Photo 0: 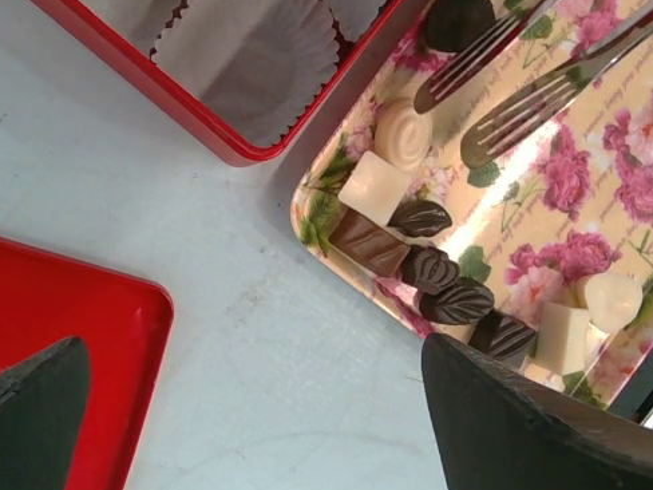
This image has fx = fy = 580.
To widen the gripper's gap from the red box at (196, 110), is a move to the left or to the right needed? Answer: Right
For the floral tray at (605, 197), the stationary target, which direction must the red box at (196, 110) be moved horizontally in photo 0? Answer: Right
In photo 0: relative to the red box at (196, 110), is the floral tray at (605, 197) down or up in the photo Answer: Down
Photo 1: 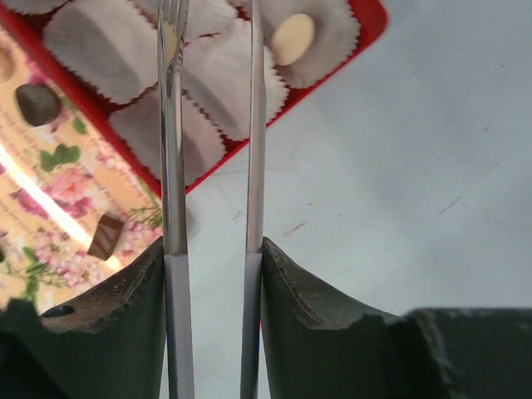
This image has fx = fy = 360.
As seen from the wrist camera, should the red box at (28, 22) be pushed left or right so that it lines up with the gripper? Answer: Right
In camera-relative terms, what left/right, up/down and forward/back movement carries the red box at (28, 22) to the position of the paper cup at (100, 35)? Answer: Right: 0.050 m / down: 0.002 m / forward: 0.017 m
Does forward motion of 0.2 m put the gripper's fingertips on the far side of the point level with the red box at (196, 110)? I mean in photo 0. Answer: Yes
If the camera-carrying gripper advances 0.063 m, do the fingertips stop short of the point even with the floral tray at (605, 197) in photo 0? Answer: Yes
